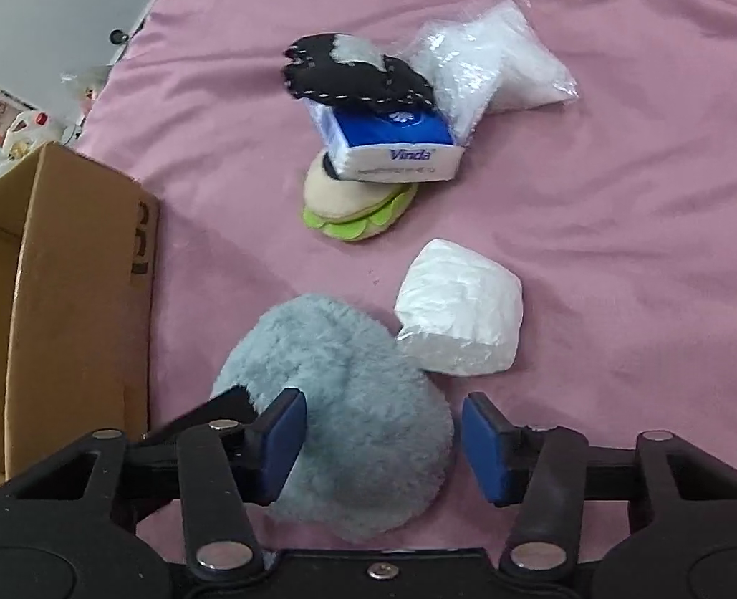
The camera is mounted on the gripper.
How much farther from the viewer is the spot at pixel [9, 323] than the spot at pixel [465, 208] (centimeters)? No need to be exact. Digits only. 13
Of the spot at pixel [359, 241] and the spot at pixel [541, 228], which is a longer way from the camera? spot at pixel [359, 241]
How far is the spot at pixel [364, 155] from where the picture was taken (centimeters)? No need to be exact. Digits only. 20
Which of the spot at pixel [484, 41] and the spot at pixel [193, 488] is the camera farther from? spot at pixel [484, 41]
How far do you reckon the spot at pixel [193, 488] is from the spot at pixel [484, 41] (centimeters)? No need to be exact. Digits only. 20
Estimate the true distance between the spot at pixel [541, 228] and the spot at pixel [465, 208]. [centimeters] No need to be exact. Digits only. 3
